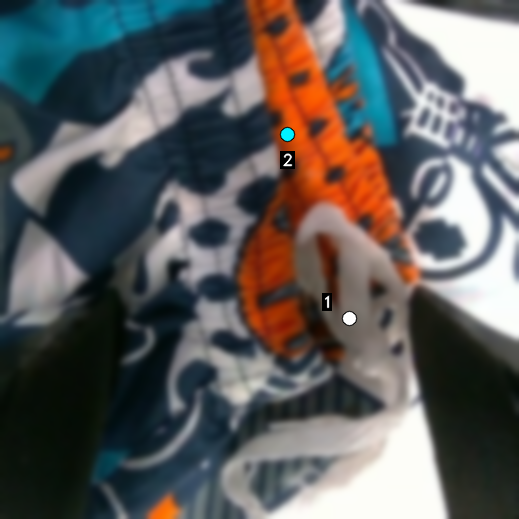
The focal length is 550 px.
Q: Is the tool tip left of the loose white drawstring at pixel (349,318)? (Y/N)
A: Y
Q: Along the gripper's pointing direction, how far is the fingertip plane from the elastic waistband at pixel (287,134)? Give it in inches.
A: About 0.9 inches
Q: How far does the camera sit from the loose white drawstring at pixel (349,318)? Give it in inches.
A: About 5.5 inches
